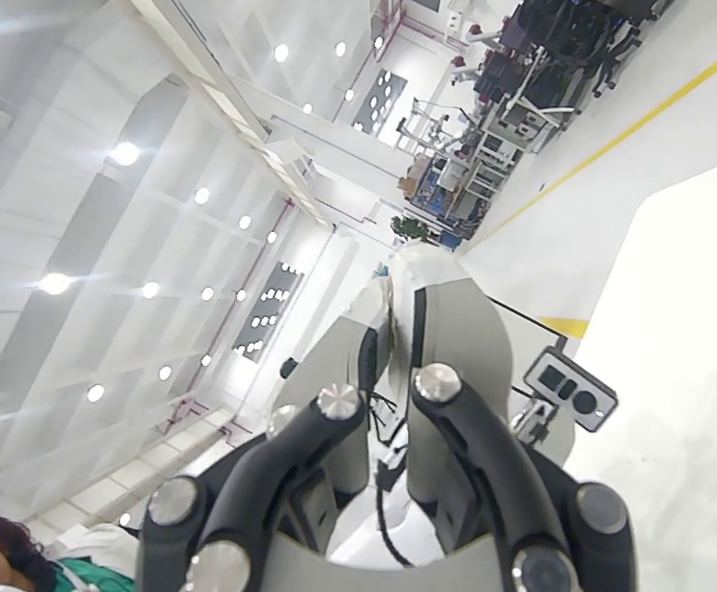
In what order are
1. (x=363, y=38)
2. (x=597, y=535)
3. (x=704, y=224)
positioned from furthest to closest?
(x=363, y=38)
(x=704, y=224)
(x=597, y=535)

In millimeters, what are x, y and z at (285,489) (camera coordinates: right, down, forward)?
(-12, 33, 77)

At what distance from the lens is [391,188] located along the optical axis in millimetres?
5141

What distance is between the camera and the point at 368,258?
6275mm

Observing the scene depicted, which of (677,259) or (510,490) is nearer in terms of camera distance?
(510,490)

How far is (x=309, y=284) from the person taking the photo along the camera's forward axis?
6.402 metres

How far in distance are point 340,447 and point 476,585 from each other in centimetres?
3.3

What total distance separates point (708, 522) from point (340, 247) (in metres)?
6.115

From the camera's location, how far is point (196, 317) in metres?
5.616

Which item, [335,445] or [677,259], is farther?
[677,259]

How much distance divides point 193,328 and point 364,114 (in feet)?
12.237

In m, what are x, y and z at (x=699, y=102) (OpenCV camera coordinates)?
(1.729, -0.970, 2.111)

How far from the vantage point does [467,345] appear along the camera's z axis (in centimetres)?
10.3

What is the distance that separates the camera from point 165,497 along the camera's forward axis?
0.075 m

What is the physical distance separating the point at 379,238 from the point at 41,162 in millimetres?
4166

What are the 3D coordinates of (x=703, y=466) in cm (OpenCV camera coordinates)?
(27.8, 13.8, 34.3)

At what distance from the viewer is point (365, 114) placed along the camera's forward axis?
6247mm

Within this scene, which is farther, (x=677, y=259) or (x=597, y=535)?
(x=677, y=259)

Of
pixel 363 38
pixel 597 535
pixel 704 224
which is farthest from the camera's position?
pixel 363 38

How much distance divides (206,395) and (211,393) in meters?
0.088

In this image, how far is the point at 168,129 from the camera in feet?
12.415

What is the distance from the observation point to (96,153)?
318.4 centimetres
